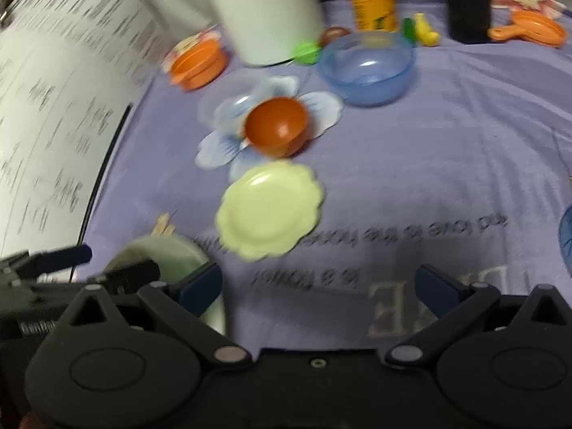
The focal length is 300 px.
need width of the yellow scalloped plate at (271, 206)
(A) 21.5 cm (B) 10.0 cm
B
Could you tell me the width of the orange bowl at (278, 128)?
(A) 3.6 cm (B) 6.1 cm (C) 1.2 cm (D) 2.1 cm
B
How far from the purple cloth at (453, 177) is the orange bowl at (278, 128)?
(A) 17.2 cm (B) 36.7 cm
A
